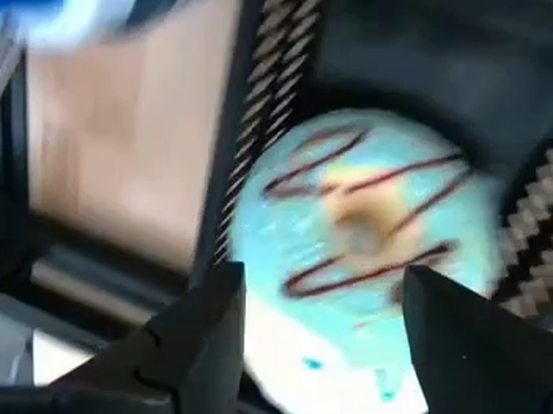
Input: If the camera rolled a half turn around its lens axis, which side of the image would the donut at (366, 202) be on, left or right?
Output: left
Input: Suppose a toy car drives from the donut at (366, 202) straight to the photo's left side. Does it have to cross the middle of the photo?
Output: yes
